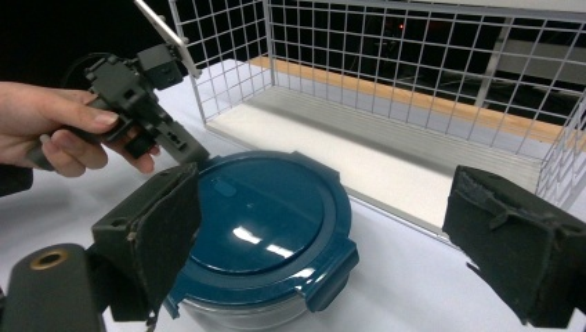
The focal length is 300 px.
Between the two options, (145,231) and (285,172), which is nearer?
(145,231)

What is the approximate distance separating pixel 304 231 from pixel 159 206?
14.2 cm

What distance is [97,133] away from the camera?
0.26 meters

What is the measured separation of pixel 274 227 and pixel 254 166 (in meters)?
0.07

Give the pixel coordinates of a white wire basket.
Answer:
(227, 68)

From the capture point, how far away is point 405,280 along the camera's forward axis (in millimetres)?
244

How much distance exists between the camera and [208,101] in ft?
1.69

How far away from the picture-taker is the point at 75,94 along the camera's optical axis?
275 millimetres

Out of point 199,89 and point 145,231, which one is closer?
point 145,231

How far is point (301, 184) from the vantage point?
238 millimetres

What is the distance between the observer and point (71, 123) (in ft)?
0.84

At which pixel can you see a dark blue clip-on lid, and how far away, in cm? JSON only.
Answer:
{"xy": [256, 213], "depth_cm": 21.6}

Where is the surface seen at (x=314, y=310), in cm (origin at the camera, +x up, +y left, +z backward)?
(-8.4, -1.3, -17.4)

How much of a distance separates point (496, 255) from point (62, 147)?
0.32 metres

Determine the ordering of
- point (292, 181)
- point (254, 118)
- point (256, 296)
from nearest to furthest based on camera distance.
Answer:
point (256, 296) → point (292, 181) → point (254, 118)

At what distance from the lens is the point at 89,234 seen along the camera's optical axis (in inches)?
11.79

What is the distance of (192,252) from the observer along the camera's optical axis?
7.62 inches

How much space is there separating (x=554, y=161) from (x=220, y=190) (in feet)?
1.07

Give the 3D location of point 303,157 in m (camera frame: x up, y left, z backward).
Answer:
(0.008, -0.010, -0.268)
